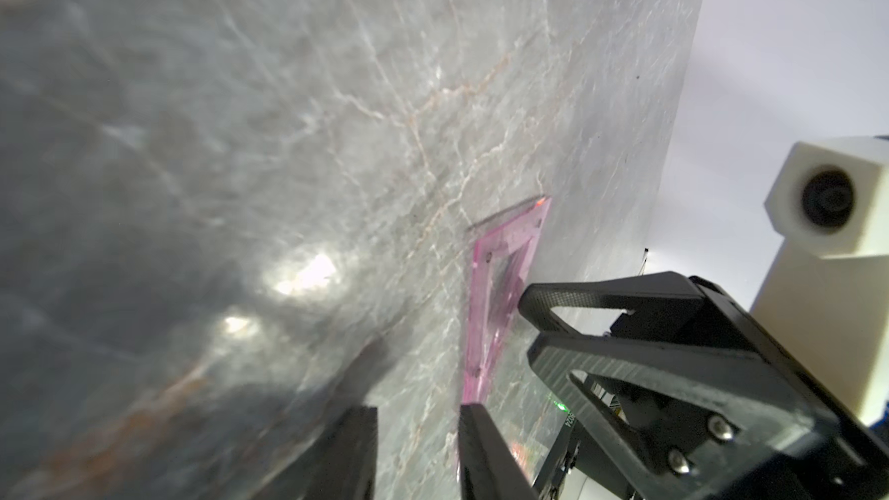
The lateral correction needed for the pink triangle ruler is to the right.
Measured along the approach axis, the fingertips are short of the pink triangle ruler by 0.058 meters.
To point straight at the pink triangle ruler, the robot's hand shifts in its camera picture up.
